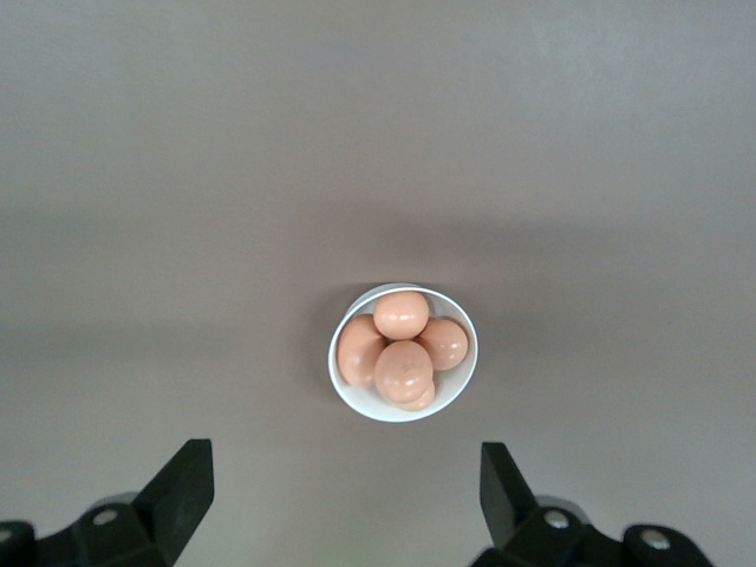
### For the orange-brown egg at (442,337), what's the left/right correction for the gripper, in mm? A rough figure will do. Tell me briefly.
Should be 61 mm right.

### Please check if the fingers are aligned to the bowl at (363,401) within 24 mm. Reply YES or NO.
NO

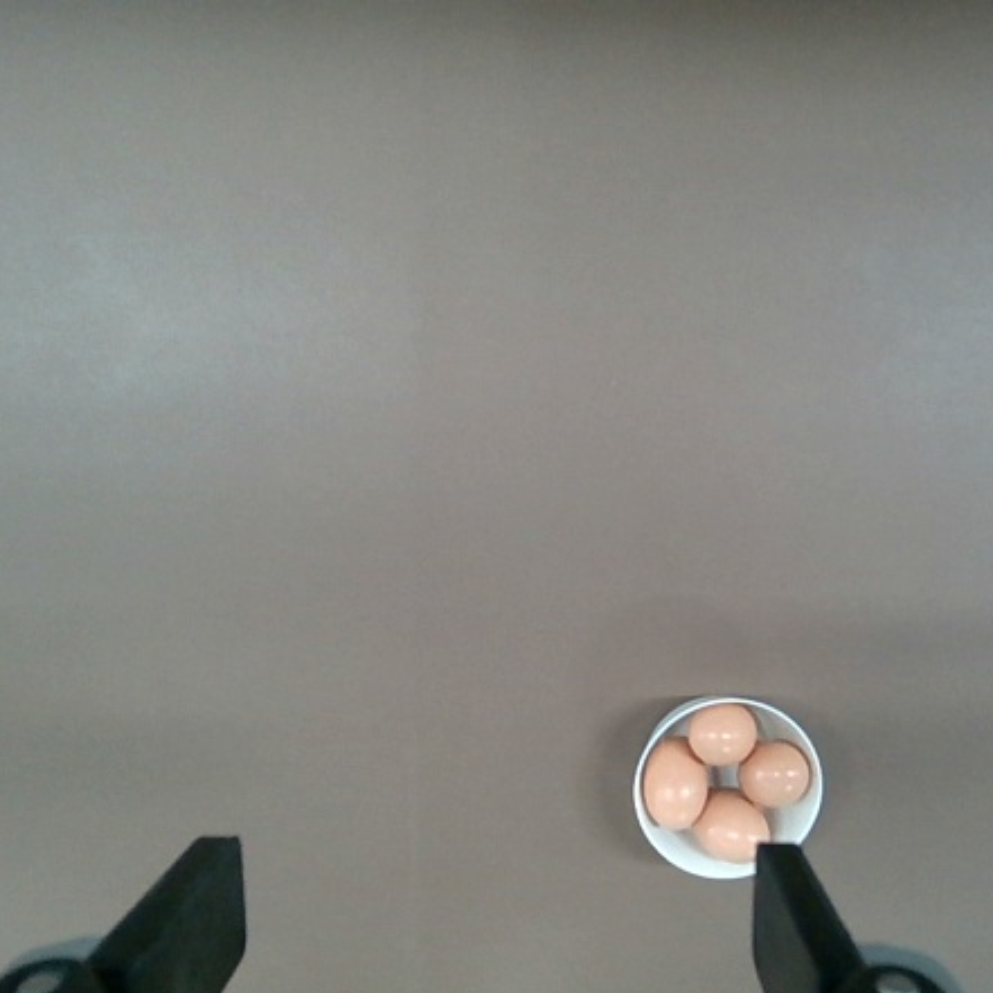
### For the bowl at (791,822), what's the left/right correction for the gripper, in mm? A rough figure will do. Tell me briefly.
Should be 158 mm right.

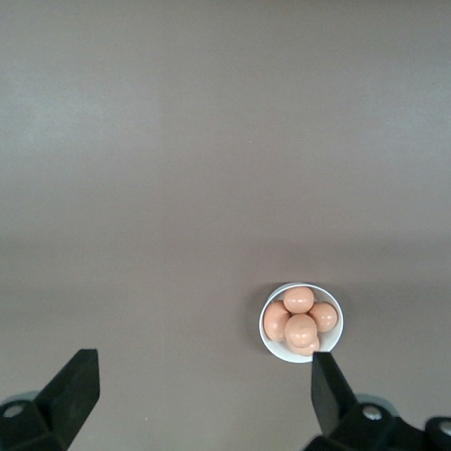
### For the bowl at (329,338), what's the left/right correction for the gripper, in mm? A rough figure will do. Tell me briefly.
Should be 152 mm right.

